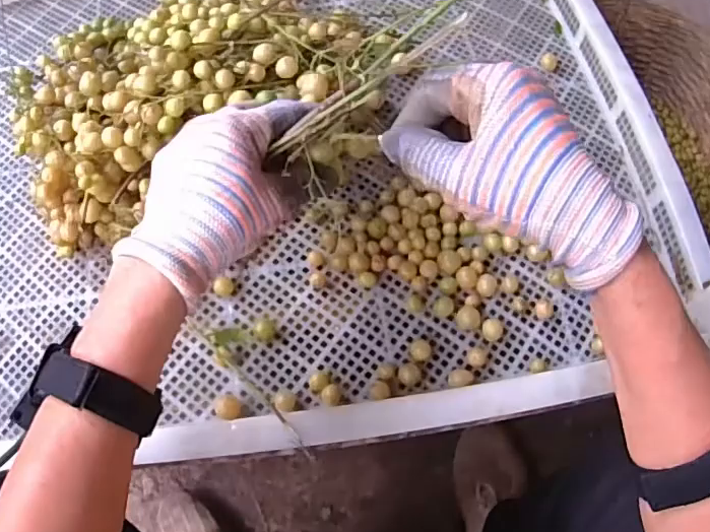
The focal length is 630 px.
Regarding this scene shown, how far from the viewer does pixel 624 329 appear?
0.273m

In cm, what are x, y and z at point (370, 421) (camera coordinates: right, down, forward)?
(1.2, 10.3, 41.0)

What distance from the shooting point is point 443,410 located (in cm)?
41.4

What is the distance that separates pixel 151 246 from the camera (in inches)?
11.73

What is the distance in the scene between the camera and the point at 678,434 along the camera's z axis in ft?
0.853

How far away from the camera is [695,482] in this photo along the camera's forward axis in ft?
0.839

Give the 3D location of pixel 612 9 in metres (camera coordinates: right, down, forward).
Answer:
(0.392, -0.373, 0.813)

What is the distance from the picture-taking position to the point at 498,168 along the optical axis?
0.880ft

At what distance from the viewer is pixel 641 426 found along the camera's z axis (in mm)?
275

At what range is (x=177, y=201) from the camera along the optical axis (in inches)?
11.90

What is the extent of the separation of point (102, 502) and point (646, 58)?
3.127ft

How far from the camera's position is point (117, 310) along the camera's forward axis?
0.964 ft

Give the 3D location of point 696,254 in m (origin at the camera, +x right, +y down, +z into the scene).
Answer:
(0.285, -0.011, 0.462)
